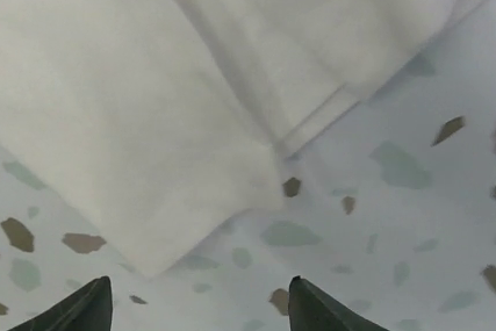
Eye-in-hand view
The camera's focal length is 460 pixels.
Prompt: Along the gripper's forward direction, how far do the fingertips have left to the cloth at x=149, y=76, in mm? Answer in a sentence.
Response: The gripper's remaining advance to be level with the cloth at x=149, y=76 is 68 millimeters.

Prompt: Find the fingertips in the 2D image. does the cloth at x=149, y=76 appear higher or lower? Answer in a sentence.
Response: The cloth at x=149, y=76 is higher in the 2D image.

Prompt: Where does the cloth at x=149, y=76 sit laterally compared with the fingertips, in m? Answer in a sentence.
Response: The lateral offset of the cloth at x=149, y=76 from the gripper fingertips is 0.018 meters to the left.

